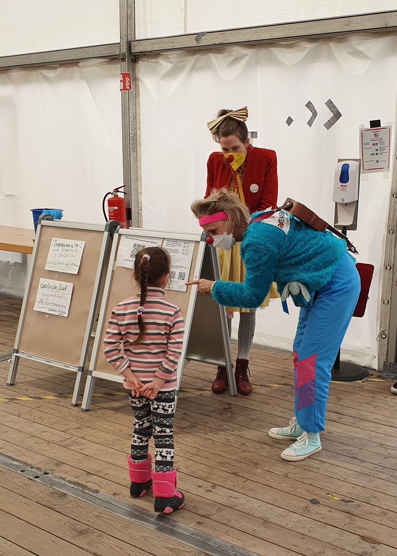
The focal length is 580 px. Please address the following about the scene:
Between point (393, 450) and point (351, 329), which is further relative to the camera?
point (351, 329)

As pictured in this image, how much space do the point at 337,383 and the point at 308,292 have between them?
148 centimetres

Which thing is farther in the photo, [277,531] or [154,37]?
[154,37]

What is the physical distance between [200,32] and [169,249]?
6.63 ft

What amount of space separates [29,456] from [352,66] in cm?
313

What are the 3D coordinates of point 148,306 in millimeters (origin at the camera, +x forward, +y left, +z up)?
(2232, 189, -111)

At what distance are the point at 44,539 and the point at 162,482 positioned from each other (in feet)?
1.62

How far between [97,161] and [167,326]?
134 inches

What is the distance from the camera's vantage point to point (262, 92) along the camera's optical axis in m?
4.32

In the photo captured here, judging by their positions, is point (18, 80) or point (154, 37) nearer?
point (154, 37)

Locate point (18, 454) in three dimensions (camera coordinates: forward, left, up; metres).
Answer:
(2.90, 0.89, -0.88)

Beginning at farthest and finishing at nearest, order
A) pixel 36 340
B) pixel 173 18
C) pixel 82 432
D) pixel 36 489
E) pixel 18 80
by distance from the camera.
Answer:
pixel 18 80 > pixel 173 18 > pixel 36 340 > pixel 82 432 > pixel 36 489

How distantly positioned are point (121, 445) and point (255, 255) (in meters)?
1.27

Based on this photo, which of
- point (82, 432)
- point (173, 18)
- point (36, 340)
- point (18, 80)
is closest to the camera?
point (82, 432)

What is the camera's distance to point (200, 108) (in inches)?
182

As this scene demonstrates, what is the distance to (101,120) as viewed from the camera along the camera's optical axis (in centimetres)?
522

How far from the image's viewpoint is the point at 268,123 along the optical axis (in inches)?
171

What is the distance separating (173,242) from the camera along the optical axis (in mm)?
3328

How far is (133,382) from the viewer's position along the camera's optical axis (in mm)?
2229

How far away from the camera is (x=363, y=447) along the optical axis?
302 centimetres

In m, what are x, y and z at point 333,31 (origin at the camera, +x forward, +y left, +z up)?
(3.84, -0.89, 1.62)

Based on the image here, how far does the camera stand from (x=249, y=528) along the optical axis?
2.29m

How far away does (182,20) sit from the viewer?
4594 mm
